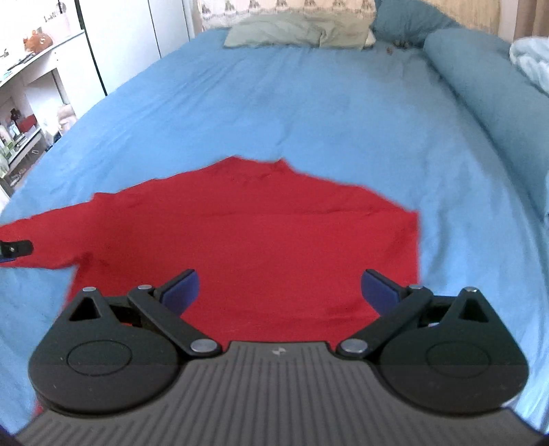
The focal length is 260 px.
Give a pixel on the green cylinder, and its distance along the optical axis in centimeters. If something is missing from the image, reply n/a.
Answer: n/a
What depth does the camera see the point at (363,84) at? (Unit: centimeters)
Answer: 60.1
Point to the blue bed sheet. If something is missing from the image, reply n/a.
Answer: (308,113)
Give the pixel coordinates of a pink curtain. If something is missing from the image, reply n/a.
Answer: n/a
